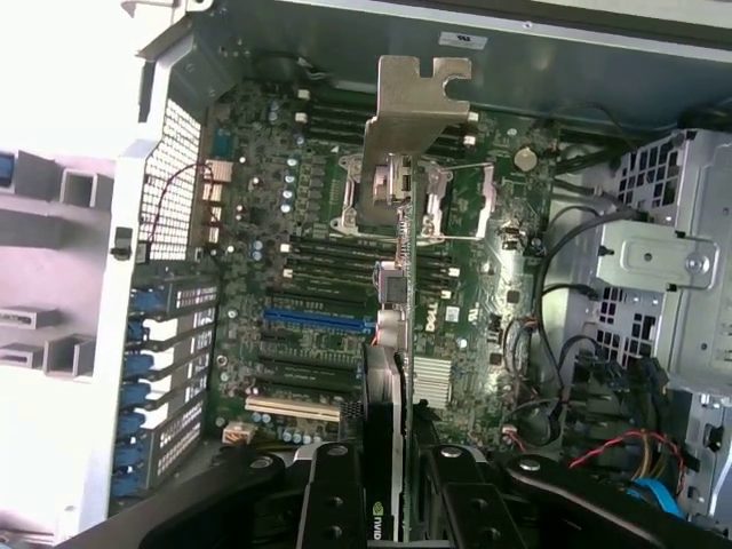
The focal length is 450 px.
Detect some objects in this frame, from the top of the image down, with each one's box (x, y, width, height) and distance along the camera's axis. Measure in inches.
1. green motherboard: [207, 82, 350, 364], 16.0 in
2. grey plastic block: [1, 151, 61, 50], 15.8 in
3. grey plastic block: [59, 169, 54, 41], 15.4 in
4. grey plastic block: [0, 209, 67, 40], 14.6 in
5. grey plastic block: [0, 305, 62, 26], 15.8 in
6. grey plastic block: [42, 336, 36, 39], 15.6 in
7. grey plastic block: [72, 337, 24, 40], 15.6 in
8. silver heat sink: [413, 356, 39, 53], 15.9 in

